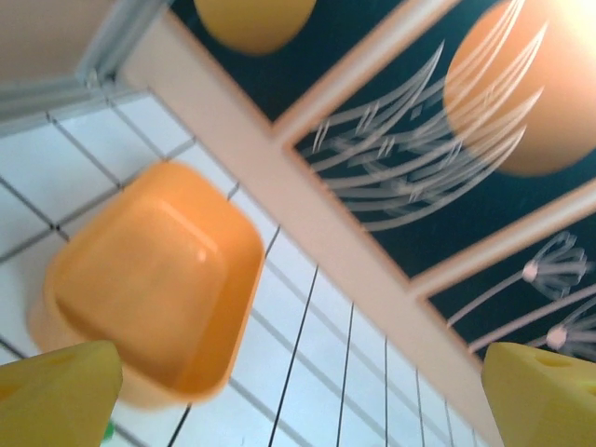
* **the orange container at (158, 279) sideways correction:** left 14.6 centimeters
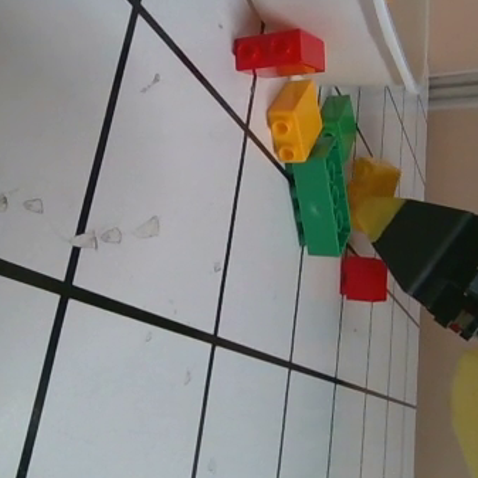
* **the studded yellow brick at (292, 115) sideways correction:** right 6.3 centimeters
